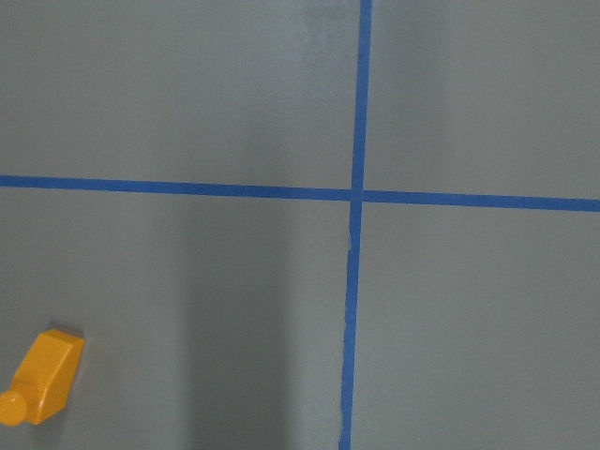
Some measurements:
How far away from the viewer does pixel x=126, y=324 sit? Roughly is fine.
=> 38cm
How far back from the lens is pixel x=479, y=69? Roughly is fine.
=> 37cm
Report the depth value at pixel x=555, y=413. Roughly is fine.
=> 36cm
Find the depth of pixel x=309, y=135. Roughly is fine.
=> 37cm
